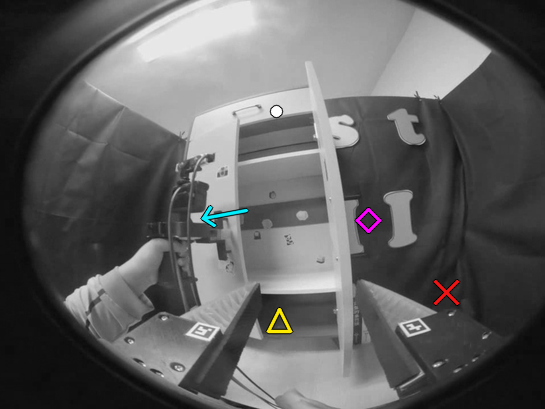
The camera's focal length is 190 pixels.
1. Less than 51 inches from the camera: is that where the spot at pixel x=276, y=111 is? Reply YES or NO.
YES
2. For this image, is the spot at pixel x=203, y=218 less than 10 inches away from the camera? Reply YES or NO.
NO
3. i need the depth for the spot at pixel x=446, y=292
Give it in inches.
21.0 inches.
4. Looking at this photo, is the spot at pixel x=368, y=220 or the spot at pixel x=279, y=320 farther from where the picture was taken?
The farther one is the spot at pixel x=368, y=220.
